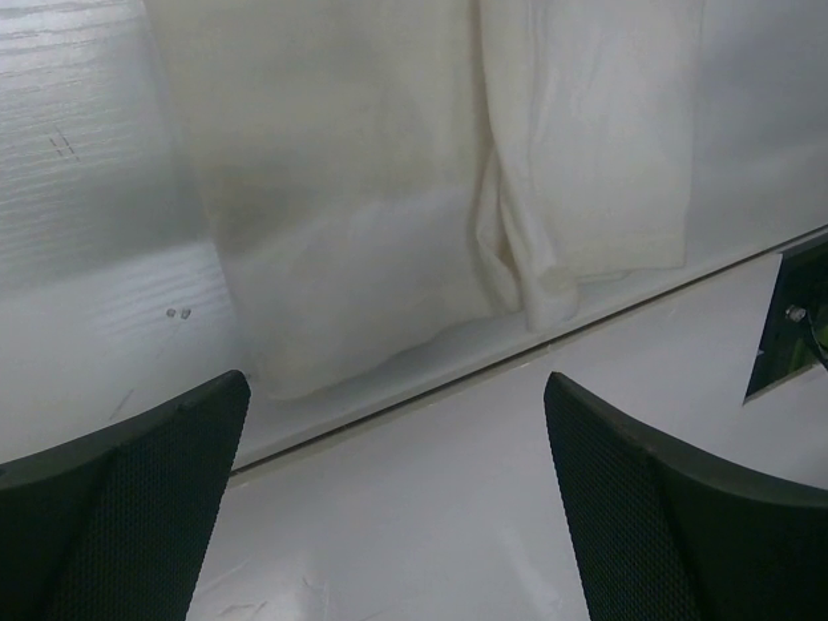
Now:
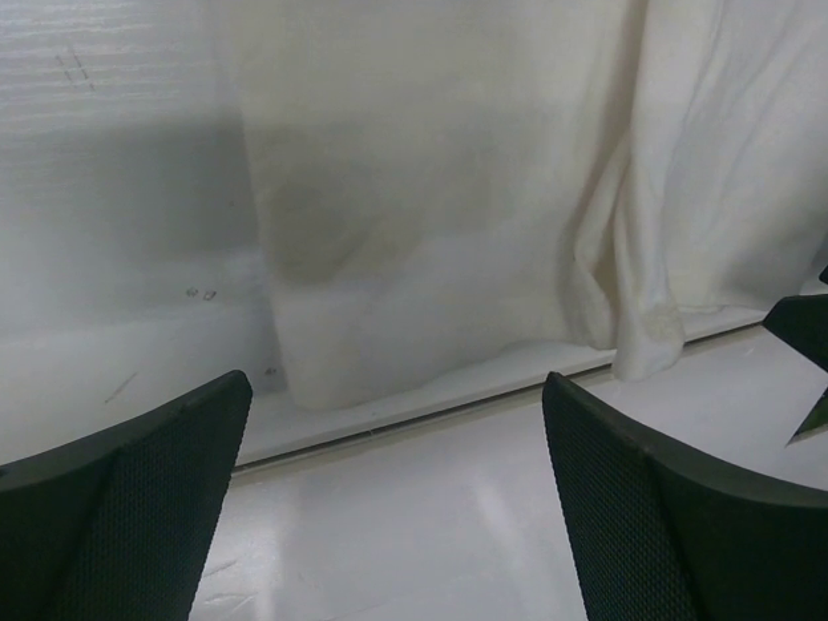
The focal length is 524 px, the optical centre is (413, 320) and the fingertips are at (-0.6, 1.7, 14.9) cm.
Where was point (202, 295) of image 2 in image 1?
[180, 315]
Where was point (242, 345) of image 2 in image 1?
[218, 355]
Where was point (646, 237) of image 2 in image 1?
[523, 213]
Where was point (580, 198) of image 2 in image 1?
[475, 195]
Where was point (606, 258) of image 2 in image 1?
[504, 238]
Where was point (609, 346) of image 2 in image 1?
[519, 308]
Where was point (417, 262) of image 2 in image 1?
[352, 261]
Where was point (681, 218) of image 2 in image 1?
[568, 202]
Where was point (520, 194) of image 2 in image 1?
[423, 197]
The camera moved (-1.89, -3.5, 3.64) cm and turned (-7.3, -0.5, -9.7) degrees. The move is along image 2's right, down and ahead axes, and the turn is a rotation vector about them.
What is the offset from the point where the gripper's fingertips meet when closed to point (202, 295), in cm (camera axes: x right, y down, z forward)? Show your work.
In image 1: (180, 315)
Lens distortion: small
Corrected for the turn = (180, 315) rotated by (7.3, 0.5, 9.7) degrees = (192, 209)
Parallax in y = 209 - 295 = -86 px
Pixels from centre = 209 - 320 = -111 px
Depth = (focal length × move down - pixels from centre × move ahead) / parallax = (524 × (-3.5) - (-111) × 3.64) / (-86) = (-1834 - (-404.04)) / (-86) = -1429.96 / (-86) = 16.6 cm
Right of the camera = (x - centre x) × depth / focal length = (202 - 413) × 16.6 / 524 = -6.7 cm
Down from the camera = (y - centre y) × depth / focal length = (295 - 320) × 16.6 / 524 = -0.8 cm
Offset = (right, down, depth) - fingertips = (-6.7, -0.8, 16.6) - (-0.6, 1.7, 14.9) = (-6.1, -2.5, 1.7) cm
Would the fingertips close on that exact spot? no
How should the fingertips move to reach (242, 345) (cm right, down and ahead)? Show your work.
In image 1: (218, 355)
Lens distortion: small
Corrected for the turn = (218, 355) rotated by (7.3, 0.5, 9.7) degrees = (225, 255)
Parallax in y = 255 - 345 = -90 px
Pixels from centre = 255 - 320 = -65 px
Depth = (focal length × move down - pixels from centre × move ahead) / parallax = (524 × (-3.5) - (-65) × 3.64) / (-90) = (-1834 - (-236.6)) / (-90) = -1597.4 / (-90) = 17.7 cm
Right of the camera = (x - centre x) × depth / focal length = (242 - 413) × 17.7 / 524 = -5.8 cm
Down from the camera = (y - centre y) × depth / focal length = (345 - 320) × 17.7 / 524 = 0.8 cm
Offset = (right, down, depth) - fingertips = (-5.8, 0.8, 17.7) - (-0.6, 1.7, 14.9) = (-5.2, -0.9, 2.8) cm
Would the fingertips close on that exact spot? no
